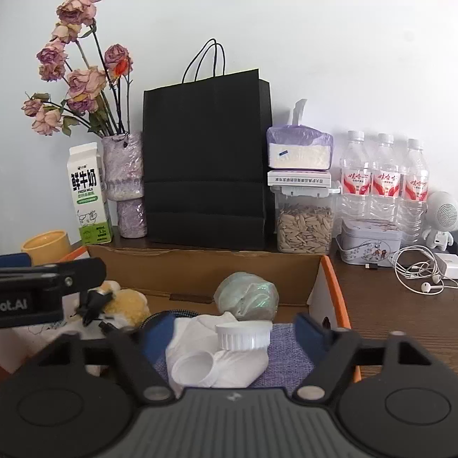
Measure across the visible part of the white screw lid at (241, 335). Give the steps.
Actual span ≈ 3.6 cm
Edges: (218, 337), (270, 334)
Span in the image = √((270 − 218)² + (337 − 334)²) = 52 px
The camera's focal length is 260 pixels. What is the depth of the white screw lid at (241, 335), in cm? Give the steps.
Depth = focal length × actual span / span in the image = 260 × 3.6 / 52 = 18.0 cm
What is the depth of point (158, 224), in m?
0.535
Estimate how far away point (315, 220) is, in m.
0.420
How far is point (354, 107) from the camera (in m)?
0.418
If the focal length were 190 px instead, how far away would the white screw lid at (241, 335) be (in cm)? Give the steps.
Depth = focal length × actual span / span in the image = 190 × 3.6 / 52 = 13.2 cm
